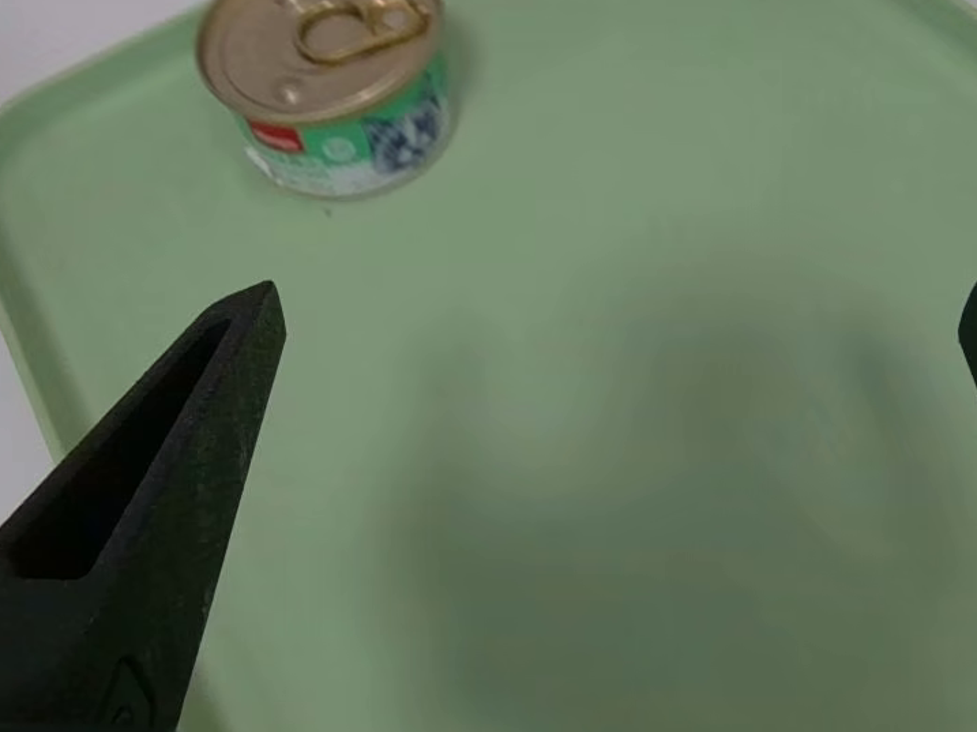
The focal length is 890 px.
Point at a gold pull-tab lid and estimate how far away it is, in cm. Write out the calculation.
Location: (393, 17)
Opposite edges: (295, 45), (418, 4)
Size in the image = √((418 − 295)² + (45 − 4)²) = 130 px
Physical size ≈ 3.5 cm
Depth = focal length × physical size ÷ size in the image = 890 × 3.5 ÷ 130 = 24.0 cm
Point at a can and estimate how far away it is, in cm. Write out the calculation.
Location: (320, 57)
Opposite edges: (203, 78), (443, 62)
Size in the image = √((443 − 203)² + (78 − 62)²) = 241 px
Physical size ≈ 6.2 cm
Depth = focal length × physical size ÷ size in the image = 890 × 6.2 ÷ 241 = 22.9 cm
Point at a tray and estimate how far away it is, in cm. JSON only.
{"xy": [635, 582], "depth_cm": 19.2}
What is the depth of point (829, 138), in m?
0.246
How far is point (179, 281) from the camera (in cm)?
24.2
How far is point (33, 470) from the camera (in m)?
0.220
